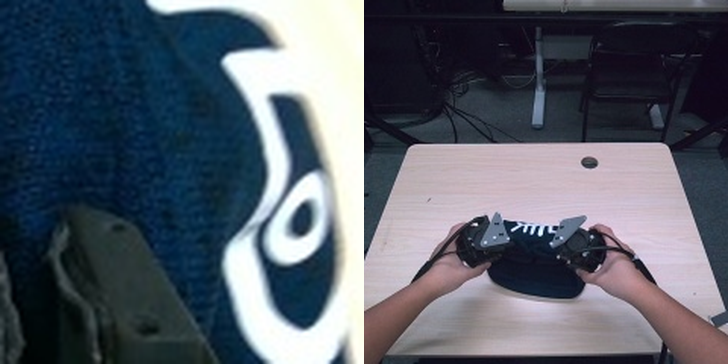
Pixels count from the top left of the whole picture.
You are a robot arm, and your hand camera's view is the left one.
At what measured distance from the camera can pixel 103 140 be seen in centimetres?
11.4

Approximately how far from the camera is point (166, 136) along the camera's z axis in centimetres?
12.1

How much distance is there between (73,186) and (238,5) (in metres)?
0.066

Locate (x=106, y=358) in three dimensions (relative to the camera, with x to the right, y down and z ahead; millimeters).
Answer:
(-7, 17, 79)

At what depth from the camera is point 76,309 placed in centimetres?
8.5

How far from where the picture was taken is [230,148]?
13.2 cm

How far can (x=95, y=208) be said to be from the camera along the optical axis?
0.365 ft

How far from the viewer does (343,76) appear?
0.257 metres

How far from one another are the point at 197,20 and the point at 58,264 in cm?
6.7

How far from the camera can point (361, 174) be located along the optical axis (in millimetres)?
249

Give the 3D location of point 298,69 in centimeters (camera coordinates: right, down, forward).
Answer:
(3.1, -3.1, 25.0)

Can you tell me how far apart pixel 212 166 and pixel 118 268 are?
41 millimetres

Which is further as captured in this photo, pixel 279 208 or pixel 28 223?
pixel 279 208

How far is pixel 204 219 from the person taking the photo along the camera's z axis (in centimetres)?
12.2

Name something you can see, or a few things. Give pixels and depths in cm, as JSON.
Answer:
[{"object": "curved white letters", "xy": [275, 151], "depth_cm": 14.6}]

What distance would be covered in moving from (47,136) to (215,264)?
0.033m
